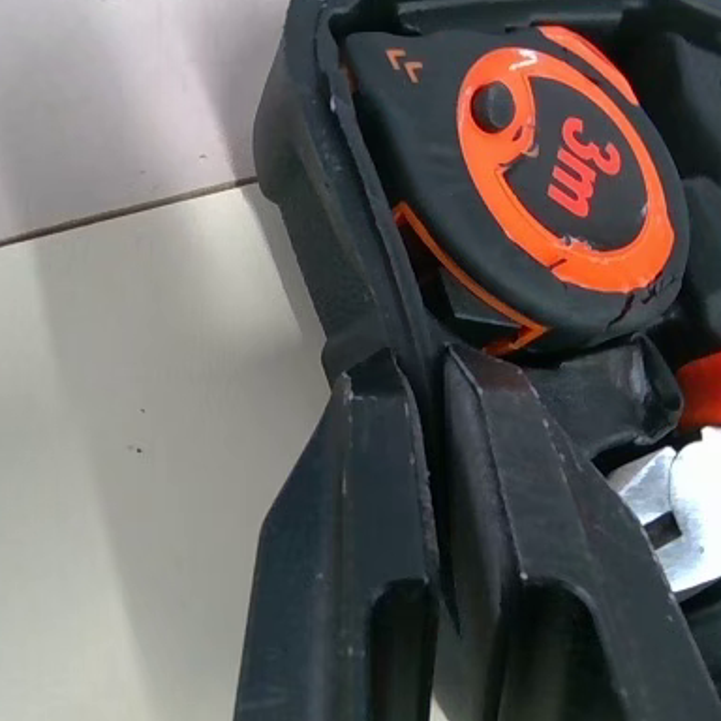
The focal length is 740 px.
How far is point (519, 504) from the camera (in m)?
0.065
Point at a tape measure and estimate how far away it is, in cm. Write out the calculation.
Location: (532, 177)
Edges: (480, 34), (584, 346)
Span in the image = sqrt((584 - 480)^2 + (346 - 34)^2) = 329 px
True span ≈ 5.3 cm
Distance = focal length * true span / span in the image = 740 * 5.3 / 329 = 11.9 cm
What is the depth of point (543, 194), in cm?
11.1
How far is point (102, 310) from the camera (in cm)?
12.4
